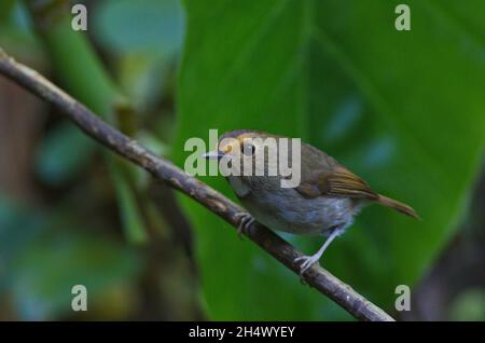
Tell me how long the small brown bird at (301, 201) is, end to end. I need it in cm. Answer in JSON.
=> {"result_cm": 10.8}
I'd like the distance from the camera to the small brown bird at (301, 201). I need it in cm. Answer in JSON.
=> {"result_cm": 58.9}
